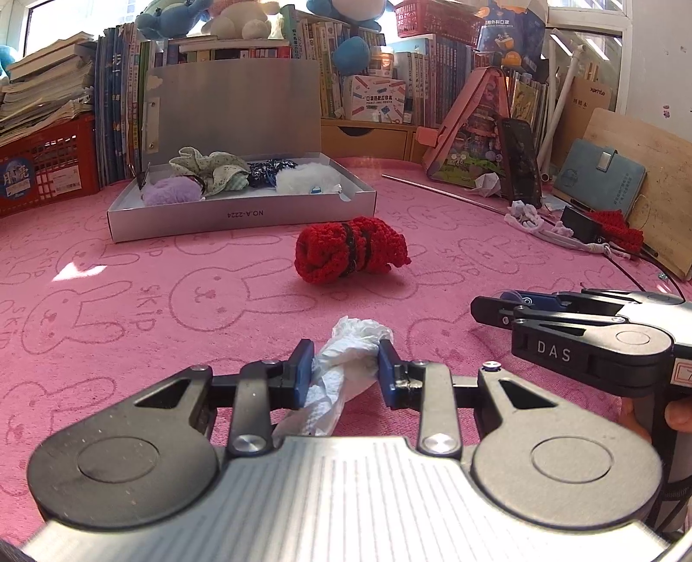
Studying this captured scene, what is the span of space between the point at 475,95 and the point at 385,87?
18.5cm

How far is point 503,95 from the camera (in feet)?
1.532

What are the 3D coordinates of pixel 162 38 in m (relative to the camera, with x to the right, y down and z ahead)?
(-0.321, -0.408, 0.385)

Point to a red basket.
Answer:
[43,166]

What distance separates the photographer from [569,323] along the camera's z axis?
0.444 feet

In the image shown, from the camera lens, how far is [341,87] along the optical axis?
59.2 centimetres

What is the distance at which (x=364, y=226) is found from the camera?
247mm

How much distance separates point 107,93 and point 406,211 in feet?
1.733

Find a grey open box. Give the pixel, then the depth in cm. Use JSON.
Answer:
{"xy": [242, 212], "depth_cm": 31.0}

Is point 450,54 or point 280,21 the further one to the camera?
point 450,54

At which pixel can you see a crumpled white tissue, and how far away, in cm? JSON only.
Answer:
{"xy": [342, 368], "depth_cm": 13.6}

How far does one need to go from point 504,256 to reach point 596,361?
24.3 cm

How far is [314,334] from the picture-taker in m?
0.200

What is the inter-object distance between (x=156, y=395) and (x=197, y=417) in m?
0.016

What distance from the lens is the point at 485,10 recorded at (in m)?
0.627

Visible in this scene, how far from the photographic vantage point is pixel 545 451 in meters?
0.050

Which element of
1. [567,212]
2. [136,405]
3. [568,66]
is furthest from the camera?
[568,66]

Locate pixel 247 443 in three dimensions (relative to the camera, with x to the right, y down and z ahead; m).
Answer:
(-0.021, 0.037, 0.060)

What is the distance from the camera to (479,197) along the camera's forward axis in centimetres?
52.6

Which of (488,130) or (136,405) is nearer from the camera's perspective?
(136,405)
